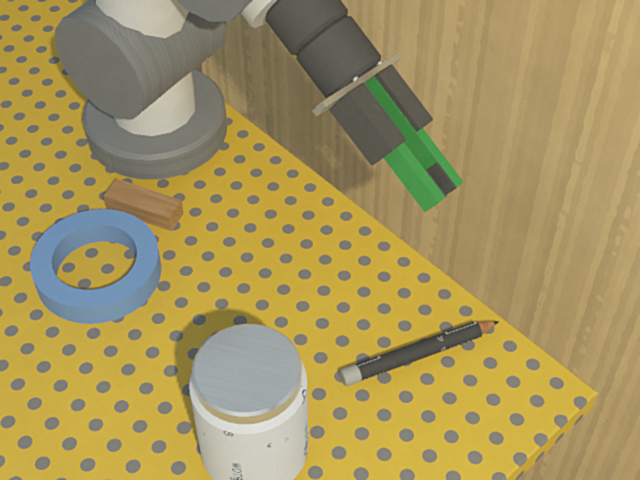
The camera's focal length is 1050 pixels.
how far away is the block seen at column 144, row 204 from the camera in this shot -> roughly 98.9 cm
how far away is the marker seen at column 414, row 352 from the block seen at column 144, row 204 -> roughly 29.5 cm
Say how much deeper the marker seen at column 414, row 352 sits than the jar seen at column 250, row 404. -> roughly 15.5 cm
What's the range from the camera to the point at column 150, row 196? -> roughly 99.5 cm
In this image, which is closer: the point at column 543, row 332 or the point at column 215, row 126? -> the point at column 215, row 126
